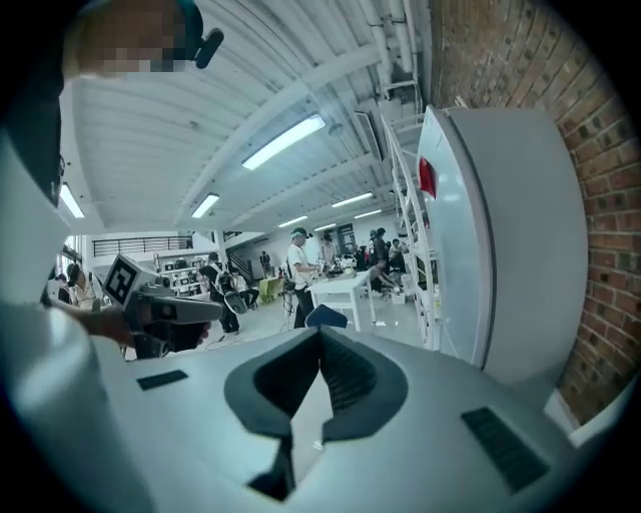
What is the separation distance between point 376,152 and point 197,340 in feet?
9.58

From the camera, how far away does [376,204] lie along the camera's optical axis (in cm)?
439.8

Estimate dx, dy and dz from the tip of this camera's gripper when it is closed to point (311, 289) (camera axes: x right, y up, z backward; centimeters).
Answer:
(-7.4, -36.9, -166.5)

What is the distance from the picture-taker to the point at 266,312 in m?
3.41

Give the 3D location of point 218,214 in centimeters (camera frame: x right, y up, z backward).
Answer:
(-280.7, 109.1, -373.7)

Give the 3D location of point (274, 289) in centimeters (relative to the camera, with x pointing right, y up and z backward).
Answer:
(-128.7, -104.0, -428.6)

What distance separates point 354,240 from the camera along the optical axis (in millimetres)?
4618

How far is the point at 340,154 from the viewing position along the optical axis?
254.5 centimetres

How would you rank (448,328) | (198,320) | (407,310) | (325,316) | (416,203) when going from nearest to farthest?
(198,320) < (448,328) < (416,203) < (325,316) < (407,310)

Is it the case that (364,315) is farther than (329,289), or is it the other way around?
(364,315)

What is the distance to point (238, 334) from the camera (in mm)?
2391

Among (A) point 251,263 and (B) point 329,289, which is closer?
(B) point 329,289

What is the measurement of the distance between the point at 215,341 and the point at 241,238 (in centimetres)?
332.7

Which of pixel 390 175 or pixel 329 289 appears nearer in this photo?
pixel 329 289

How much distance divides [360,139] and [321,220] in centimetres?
284.7

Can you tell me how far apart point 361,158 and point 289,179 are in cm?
155.9

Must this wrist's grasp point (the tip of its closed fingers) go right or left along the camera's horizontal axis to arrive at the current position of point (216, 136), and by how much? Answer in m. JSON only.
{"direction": "left", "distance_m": 1.349}

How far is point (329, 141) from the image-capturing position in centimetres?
216.1

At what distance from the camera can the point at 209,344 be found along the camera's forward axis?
2034 millimetres

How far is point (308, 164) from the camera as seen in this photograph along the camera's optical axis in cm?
271.6

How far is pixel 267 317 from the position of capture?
307.6 centimetres

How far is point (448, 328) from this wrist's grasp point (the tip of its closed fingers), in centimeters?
82.5

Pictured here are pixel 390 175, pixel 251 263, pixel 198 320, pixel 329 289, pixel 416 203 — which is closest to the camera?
pixel 198 320

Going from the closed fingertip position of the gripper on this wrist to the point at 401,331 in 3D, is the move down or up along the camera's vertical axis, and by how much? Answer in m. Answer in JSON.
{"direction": "down", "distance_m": 0.954}

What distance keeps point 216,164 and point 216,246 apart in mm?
3194

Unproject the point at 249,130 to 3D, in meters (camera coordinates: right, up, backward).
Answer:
(-0.834, 1.491, -1.440)

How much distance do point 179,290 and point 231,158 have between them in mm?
3347
